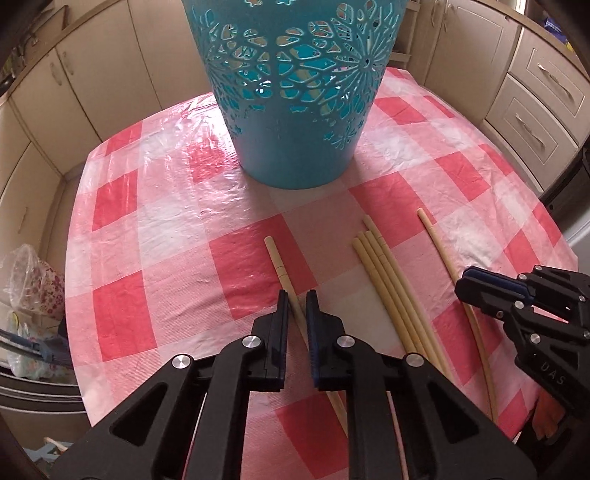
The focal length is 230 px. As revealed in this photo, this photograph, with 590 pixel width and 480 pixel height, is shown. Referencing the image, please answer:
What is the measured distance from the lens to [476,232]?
0.150 m

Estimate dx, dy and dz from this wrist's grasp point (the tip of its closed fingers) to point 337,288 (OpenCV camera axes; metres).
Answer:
(0.027, -0.006, 0.003)

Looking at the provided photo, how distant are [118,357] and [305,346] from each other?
4.99 inches

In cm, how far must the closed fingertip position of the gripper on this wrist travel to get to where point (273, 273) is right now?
2.0

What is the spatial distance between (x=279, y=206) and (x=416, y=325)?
4.84 inches

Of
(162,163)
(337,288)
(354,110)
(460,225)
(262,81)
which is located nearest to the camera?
(262,81)

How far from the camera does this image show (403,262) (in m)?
0.140

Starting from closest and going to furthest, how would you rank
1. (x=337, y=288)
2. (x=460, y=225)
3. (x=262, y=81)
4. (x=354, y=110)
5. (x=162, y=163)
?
(x=262, y=81) < (x=354, y=110) < (x=337, y=288) < (x=460, y=225) < (x=162, y=163)

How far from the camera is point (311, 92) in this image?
0.302ft

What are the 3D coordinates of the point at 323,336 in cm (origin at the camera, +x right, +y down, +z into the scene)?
(1.2, 3.8, 8.3)

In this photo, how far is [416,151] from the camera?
19.2cm

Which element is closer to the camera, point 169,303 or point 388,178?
point 169,303

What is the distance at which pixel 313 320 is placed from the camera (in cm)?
9.3

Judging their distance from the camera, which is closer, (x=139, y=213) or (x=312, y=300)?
(x=312, y=300)

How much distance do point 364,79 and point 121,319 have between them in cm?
20.9

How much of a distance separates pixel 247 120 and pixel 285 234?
76 millimetres

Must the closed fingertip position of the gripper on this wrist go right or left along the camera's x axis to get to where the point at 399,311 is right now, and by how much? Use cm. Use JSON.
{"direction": "right", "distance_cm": 6.6}

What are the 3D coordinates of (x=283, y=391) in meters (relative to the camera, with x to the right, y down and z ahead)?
(-0.005, 0.083, 0.104)

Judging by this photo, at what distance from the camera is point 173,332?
0.385 ft

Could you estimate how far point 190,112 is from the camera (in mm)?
222

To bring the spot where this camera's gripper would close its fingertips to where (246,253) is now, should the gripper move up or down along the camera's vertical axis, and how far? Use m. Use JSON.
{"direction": "up", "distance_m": 0.026}

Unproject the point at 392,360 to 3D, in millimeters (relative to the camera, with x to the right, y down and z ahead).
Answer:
(37, 45, 70)

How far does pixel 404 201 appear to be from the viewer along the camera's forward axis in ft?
0.537

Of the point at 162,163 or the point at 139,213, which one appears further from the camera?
the point at 162,163

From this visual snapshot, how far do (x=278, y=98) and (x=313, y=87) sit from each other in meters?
0.018

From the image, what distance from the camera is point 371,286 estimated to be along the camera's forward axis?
133 millimetres

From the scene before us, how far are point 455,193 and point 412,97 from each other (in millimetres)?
181
